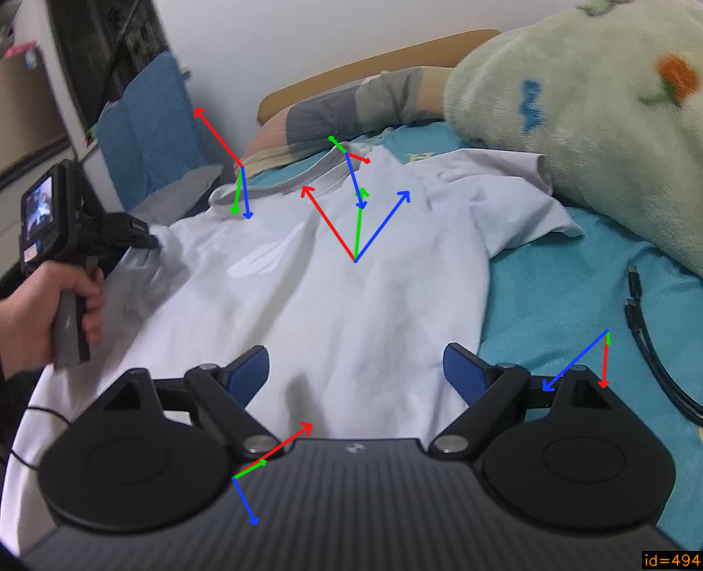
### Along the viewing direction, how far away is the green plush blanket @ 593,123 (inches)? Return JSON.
{"value_in": 7.2}

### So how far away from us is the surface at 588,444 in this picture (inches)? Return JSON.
{"value_in": 1.9}

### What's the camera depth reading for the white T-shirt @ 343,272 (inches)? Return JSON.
{"value_in": 9.8}

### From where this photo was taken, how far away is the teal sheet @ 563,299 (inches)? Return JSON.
{"value_in": 7.1}

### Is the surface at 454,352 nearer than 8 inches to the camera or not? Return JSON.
{"value": true}

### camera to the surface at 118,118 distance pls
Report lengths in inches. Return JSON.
{"value_in": 40.4}

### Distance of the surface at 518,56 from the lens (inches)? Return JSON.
{"value_in": 9.5}

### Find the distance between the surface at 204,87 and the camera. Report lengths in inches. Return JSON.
{"value_in": 40.8}

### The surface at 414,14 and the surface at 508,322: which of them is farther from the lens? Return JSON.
{"value": "surface at 414,14"}

